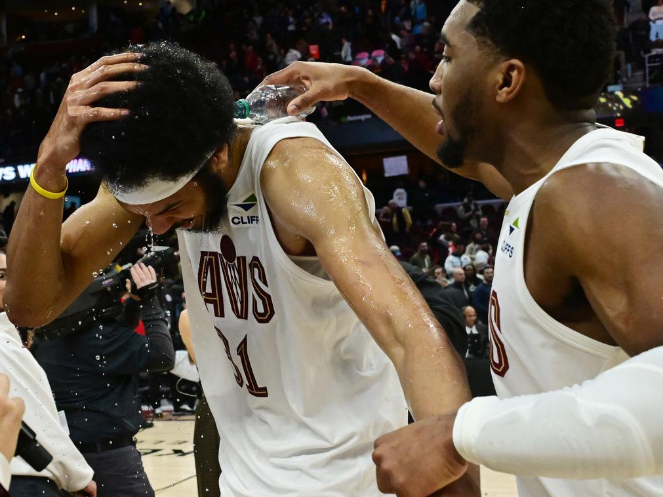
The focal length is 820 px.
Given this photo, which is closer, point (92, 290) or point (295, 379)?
point (295, 379)

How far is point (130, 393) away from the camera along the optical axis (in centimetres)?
519

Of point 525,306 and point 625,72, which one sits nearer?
point 525,306

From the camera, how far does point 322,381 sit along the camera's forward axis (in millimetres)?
2316

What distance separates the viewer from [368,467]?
2.28 meters

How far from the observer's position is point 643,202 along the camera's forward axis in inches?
53.4

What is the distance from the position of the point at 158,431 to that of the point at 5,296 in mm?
8308

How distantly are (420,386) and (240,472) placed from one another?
3.45 feet

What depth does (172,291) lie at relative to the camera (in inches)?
448

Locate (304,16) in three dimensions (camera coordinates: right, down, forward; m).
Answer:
(-0.69, -5.95, 20.95)

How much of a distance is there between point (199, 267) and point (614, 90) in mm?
14455

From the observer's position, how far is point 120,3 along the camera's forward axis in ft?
84.9

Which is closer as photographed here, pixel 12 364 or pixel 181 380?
pixel 12 364

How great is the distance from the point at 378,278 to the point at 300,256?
0.52 metres

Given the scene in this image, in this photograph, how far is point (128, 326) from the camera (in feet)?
17.9

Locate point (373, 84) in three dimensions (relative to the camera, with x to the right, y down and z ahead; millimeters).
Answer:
(151, -590, 2932)

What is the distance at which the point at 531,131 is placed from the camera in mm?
1728

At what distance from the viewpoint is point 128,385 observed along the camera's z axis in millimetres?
5229

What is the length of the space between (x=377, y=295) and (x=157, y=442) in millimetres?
8394

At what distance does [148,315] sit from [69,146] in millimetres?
3440

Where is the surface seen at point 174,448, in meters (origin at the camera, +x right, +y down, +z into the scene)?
(-1.74, 2.22, 9.11)

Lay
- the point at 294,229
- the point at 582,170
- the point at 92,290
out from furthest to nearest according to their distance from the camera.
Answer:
1. the point at 92,290
2. the point at 294,229
3. the point at 582,170

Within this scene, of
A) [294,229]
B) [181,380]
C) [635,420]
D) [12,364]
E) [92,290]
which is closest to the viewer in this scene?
[635,420]
